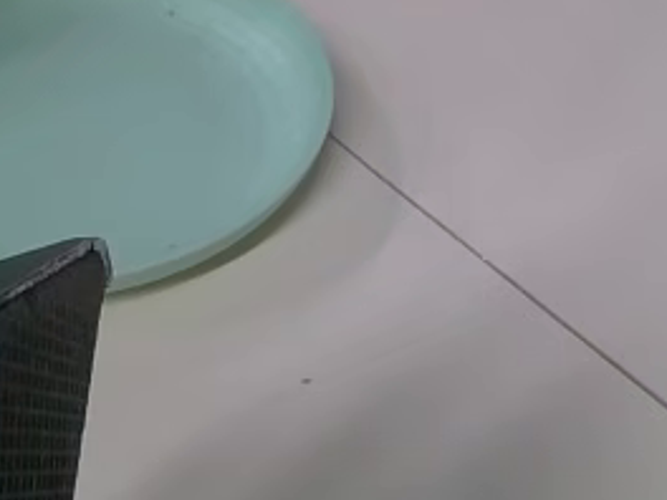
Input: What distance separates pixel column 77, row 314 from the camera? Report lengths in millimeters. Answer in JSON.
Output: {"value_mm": 93}
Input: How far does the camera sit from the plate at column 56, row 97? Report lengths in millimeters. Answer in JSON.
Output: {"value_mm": 374}
